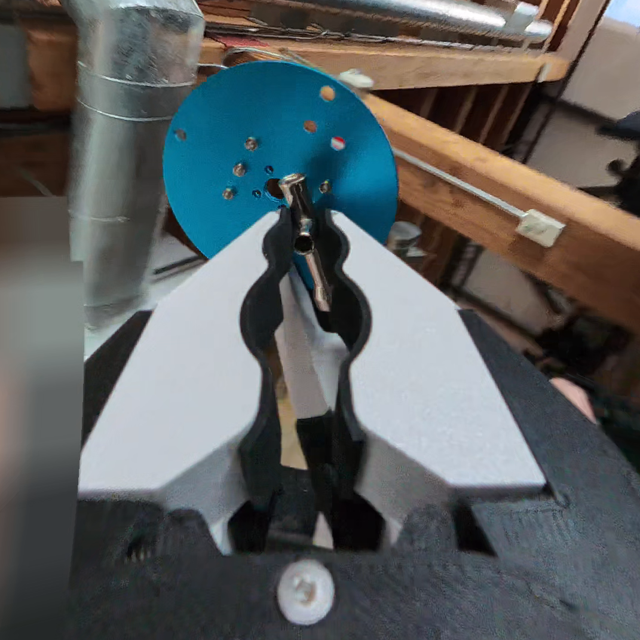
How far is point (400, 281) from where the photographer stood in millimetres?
103

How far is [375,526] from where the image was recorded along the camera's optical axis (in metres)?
0.189

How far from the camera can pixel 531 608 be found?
0.054 meters

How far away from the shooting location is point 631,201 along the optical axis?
401.3cm

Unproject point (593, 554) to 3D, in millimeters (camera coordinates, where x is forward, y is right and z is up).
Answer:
(62, 32, -27)

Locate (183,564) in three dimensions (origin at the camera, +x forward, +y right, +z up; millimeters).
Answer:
(57, -15, -26)

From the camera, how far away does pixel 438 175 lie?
72.00 inches

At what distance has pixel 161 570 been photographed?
0.184ft

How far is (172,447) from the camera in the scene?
7.2 centimetres

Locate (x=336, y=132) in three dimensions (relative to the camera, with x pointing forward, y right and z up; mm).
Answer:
(137, 5, 57)

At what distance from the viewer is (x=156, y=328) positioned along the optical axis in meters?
0.091

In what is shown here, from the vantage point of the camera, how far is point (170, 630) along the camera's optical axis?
0.052 m
